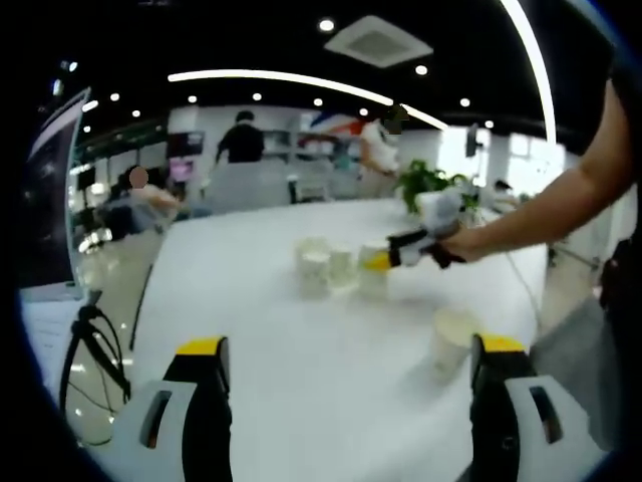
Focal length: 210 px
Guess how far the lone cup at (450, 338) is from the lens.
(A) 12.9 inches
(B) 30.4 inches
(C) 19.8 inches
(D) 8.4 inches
D

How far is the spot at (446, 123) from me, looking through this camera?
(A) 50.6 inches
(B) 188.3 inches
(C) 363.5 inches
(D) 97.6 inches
B

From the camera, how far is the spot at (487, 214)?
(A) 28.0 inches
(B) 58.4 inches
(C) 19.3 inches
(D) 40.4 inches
B

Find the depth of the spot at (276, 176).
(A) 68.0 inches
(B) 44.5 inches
B

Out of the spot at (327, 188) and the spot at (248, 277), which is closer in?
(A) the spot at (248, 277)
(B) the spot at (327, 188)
A

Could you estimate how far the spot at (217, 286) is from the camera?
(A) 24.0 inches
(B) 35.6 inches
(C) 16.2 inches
C

